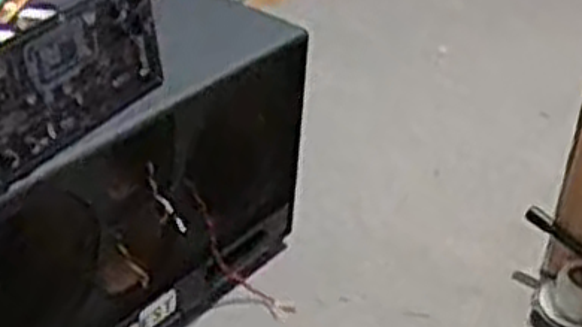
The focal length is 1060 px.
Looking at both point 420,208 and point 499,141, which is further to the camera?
point 499,141

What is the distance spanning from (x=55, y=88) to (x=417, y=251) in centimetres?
58.4

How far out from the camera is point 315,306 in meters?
1.227

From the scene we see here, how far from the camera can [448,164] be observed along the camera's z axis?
1.487 meters

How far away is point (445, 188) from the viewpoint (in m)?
1.429

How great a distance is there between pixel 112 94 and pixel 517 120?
2.708 feet

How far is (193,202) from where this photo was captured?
1103 millimetres

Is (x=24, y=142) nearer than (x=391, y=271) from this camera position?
Yes

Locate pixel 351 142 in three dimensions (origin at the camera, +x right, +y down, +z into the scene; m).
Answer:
(0.085, -0.029, 1.487)

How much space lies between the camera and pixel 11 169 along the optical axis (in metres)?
0.864

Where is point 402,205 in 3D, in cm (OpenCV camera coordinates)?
(14.6, 5.5, 139.2)

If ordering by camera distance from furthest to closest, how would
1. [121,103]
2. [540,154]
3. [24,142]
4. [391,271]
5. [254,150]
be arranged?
1. [540,154]
2. [391,271]
3. [254,150]
4. [121,103]
5. [24,142]

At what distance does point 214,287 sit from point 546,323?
380 millimetres

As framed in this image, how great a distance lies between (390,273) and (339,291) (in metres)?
0.086

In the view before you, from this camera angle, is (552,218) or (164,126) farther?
(552,218)

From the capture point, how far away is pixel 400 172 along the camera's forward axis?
4.743ft

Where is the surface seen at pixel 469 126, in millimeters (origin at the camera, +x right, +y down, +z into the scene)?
(269, -57, 1593)

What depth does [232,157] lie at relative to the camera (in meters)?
1.130

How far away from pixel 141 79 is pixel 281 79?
0.186m

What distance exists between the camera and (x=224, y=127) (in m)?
1.109

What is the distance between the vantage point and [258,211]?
1.190 metres

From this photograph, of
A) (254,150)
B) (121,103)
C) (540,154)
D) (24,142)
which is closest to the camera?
(24,142)

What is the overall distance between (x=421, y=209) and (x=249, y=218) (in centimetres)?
29.6
